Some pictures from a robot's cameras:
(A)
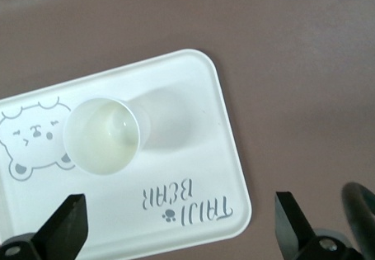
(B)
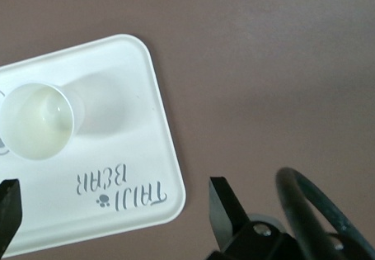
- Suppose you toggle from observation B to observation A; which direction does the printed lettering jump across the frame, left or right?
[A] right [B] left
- A
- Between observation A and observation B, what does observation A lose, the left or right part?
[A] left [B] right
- B
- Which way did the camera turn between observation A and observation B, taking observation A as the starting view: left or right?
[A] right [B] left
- A
